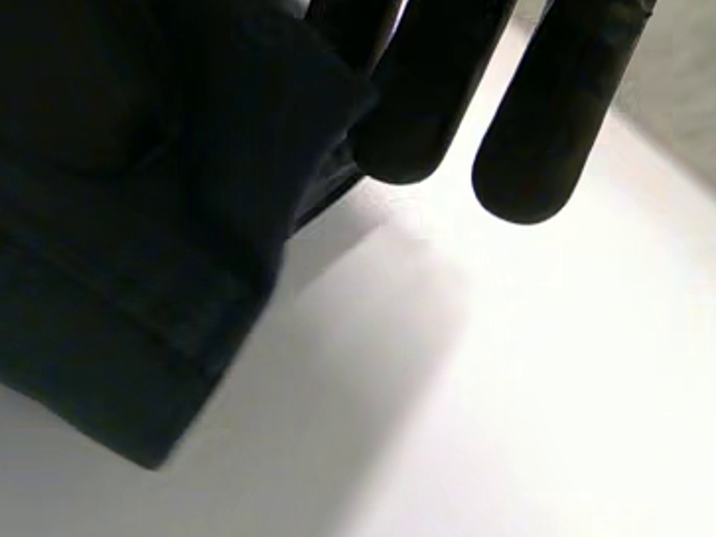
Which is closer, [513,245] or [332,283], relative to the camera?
[332,283]

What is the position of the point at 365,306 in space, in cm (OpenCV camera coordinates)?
(0.2, 1.1, 22.7)

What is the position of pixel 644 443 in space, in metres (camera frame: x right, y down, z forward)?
(0.093, 0.057, 0.269)

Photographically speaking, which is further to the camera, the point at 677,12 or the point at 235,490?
the point at 677,12

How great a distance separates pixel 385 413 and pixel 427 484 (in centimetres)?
2.0

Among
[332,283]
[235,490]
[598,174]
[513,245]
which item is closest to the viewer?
[235,490]

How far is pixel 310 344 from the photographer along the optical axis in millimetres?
202

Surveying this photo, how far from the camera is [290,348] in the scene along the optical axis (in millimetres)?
196

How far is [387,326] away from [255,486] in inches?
2.96

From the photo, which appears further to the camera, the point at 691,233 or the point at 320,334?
the point at 691,233

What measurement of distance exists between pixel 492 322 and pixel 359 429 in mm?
84

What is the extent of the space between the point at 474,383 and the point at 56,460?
0.418 feet

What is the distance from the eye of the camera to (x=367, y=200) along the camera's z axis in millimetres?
270

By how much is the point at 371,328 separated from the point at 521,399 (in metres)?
0.054

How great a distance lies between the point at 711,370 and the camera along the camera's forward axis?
0.346 meters

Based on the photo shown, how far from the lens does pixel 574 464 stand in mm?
235

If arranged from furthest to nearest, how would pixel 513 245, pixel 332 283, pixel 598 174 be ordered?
pixel 598 174
pixel 513 245
pixel 332 283

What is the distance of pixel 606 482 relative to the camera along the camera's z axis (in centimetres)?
23.9

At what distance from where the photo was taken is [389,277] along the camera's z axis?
24.4 cm

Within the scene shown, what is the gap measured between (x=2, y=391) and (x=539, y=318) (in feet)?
0.626

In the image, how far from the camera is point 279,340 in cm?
19.6

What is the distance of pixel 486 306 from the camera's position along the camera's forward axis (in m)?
0.266

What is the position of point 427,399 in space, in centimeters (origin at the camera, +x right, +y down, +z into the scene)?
(1.8, 3.5, 21.4)
